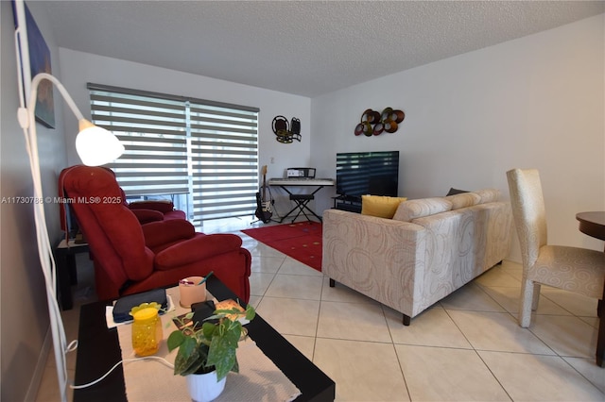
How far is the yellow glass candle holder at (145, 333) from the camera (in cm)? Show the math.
Edge pixels: (146, 303), (146, 356)
Physical span ≈ 16.7 cm
Apparent span = 356 − 303 = 53 px
Focal length ≈ 270 px
Depth = focal length × physical span ÷ apparent span = 270 × 16.7 ÷ 53 = 85.1 cm
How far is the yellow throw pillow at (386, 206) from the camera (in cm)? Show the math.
Edge pixels: (361, 196), (407, 200)
Physical span ≈ 32.0 cm
Apparent span = √((407 − 361)² + (200 − 196)²) = 46 px
Depth = focal length × physical span ÷ apparent span = 270 × 32.0 ÷ 46 = 187.8 cm
